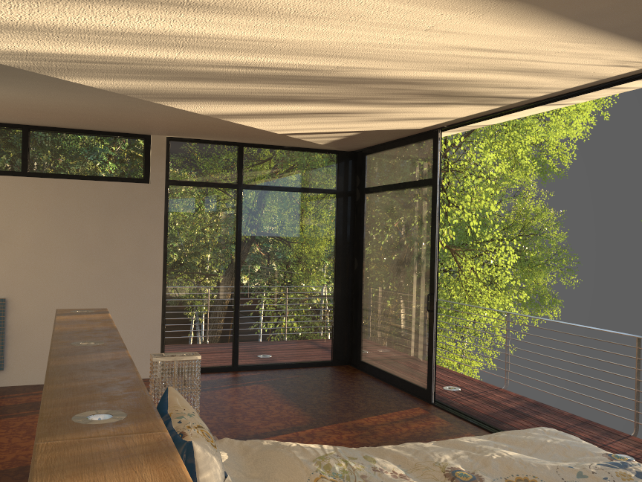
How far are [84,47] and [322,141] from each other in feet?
13.4

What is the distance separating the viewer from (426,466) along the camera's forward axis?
2.52m

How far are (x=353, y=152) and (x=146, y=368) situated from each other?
3291 millimetres

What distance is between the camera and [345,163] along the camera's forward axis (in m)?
7.62

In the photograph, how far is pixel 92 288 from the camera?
6571 millimetres

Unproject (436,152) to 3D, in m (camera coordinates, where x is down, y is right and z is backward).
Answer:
(-0.81, 1.05, -5.91)

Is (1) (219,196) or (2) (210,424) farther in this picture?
(1) (219,196)

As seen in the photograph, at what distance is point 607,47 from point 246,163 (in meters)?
4.85

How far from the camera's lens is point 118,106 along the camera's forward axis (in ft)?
11.0

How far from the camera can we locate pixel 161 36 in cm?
189

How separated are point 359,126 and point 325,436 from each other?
7.66 ft

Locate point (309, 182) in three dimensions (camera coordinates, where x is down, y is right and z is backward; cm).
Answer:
(-66, -13, -747)

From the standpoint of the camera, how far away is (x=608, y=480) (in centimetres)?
244

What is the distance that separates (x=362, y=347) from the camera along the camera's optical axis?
733cm

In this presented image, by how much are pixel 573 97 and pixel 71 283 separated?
4852 mm

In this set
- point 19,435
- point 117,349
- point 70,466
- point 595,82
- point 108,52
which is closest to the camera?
point 70,466

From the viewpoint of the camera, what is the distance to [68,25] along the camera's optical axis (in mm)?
1698

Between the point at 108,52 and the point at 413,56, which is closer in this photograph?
the point at 108,52

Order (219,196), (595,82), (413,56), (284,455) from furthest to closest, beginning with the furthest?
(219,196)
(595,82)
(413,56)
(284,455)

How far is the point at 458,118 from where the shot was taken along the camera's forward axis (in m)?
5.24

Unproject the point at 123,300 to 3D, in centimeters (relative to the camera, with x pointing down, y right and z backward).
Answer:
(59, -197, -668)

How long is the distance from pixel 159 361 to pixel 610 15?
2530 millimetres

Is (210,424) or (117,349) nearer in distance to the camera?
(117,349)
